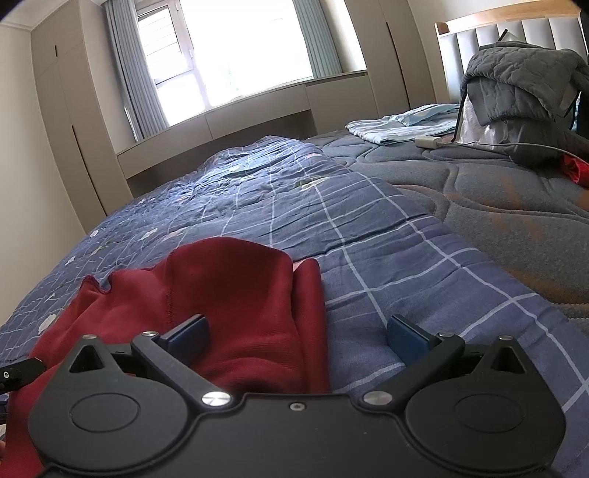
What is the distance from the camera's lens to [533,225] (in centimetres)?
22.2

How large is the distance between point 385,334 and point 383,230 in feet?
0.43

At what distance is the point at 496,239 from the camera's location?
0.23 metres

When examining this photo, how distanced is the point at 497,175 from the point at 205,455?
50.1 centimetres

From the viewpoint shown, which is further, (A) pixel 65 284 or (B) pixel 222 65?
(B) pixel 222 65

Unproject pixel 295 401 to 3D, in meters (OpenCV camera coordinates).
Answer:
(-0.001, 0.033, 0.056)

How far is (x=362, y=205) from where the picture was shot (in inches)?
11.95

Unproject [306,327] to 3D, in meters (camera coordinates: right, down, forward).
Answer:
(0.004, 0.038, 0.137)

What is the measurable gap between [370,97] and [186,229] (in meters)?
1.77

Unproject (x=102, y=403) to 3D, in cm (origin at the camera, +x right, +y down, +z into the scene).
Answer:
(-4.5, 3.4, 4.4)

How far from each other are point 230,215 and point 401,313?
0.34 m

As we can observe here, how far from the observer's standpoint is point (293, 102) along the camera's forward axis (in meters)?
1.63

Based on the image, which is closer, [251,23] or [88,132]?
[88,132]

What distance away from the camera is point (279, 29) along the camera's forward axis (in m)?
1.80

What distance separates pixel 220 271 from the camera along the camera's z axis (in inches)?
6.83

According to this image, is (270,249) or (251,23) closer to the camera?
(270,249)

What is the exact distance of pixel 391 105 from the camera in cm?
171.6

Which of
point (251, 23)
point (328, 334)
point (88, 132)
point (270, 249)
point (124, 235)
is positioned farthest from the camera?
point (251, 23)

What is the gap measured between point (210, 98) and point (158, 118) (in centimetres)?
47.4

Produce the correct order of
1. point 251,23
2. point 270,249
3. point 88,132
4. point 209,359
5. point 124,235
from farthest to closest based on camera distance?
1. point 251,23
2. point 88,132
3. point 124,235
4. point 270,249
5. point 209,359

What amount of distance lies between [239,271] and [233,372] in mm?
77

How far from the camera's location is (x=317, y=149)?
0.67m

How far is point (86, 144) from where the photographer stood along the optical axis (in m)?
1.43
